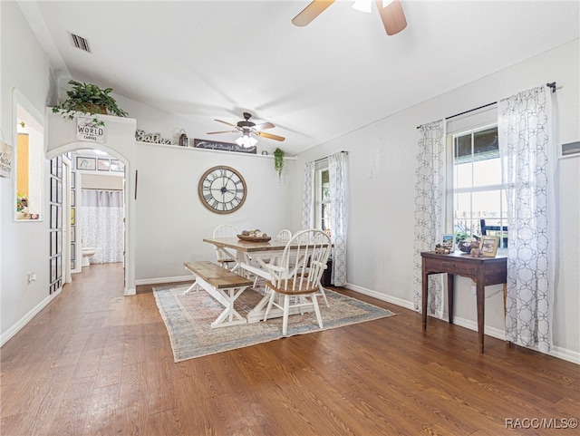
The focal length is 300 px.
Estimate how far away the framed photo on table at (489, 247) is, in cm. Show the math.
Endpoints: (489, 235), (489, 257)
True span ≈ 19.2 cm
Span in the image = 257 - 235 = 22 px
Depth = focal length × true span / span in the image = 300 × 19.2 / 22 = 261.8 cm
